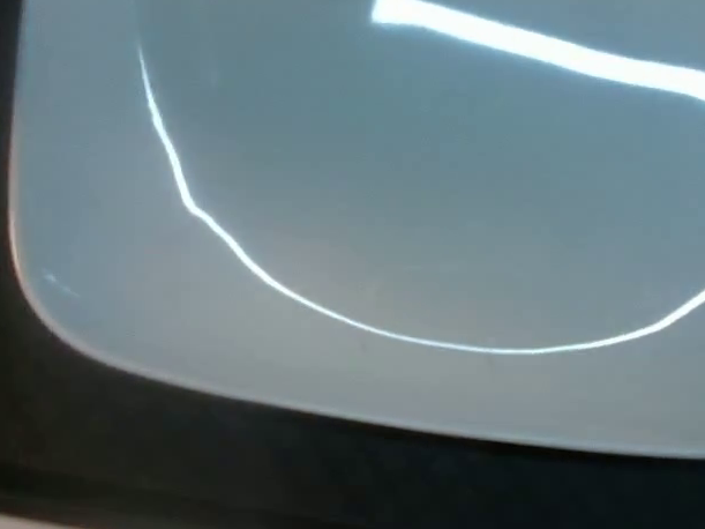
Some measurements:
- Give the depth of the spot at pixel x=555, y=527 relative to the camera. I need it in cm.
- Around 29.0 cm.
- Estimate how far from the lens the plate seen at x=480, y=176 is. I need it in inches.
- Somewhere near 11.5 in.
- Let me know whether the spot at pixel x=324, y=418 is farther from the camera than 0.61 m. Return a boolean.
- false
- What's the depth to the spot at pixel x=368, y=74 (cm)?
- 29.5 cm from the camera.
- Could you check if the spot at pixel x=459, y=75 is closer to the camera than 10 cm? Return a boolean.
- false
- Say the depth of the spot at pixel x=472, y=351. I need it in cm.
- That's 29.2 cm.
